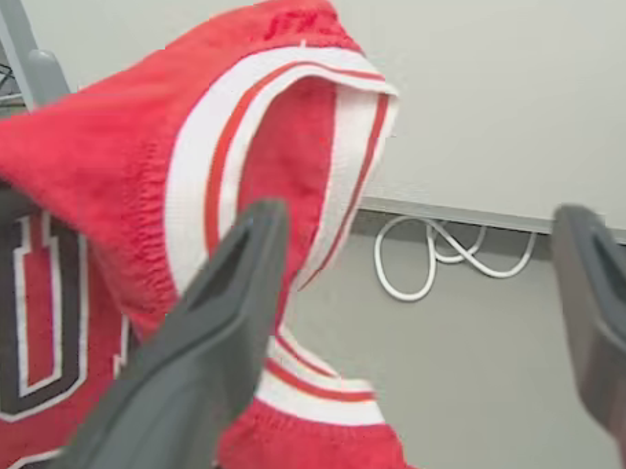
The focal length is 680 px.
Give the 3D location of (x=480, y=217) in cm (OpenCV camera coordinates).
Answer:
(19.4, -1.9, 76.8)

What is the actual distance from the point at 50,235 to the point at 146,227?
0.111 feet

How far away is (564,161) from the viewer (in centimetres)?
67.8

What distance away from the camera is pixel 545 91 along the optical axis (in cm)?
63.9

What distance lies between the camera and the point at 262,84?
161 mm

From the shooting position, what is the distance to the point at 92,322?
0.604 ft

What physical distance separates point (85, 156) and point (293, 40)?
5.7cm

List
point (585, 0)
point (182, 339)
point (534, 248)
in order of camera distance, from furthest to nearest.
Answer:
point (534, 248) → point (585, 0) → point (182, 339)

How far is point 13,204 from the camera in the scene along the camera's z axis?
0.170 m

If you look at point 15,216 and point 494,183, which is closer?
point 15,216

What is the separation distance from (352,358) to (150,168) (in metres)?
0.597

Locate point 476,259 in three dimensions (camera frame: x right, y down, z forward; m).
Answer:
(0.200, 0.031, 0.812)

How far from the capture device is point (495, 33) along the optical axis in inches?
24.51

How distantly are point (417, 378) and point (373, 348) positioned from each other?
0.062 metres

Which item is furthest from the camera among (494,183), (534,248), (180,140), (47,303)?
(534,248)

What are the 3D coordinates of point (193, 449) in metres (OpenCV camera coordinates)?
(-0.012, 0.022, 0.073)

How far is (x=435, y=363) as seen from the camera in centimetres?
70.7

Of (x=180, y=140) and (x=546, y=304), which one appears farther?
(x=546, y=304)

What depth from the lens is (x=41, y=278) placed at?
7.05 inches

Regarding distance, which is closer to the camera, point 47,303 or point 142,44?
point 47,303

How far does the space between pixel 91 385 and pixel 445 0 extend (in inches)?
21.27

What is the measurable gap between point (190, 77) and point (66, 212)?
0.041 meters

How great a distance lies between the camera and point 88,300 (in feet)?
0.600
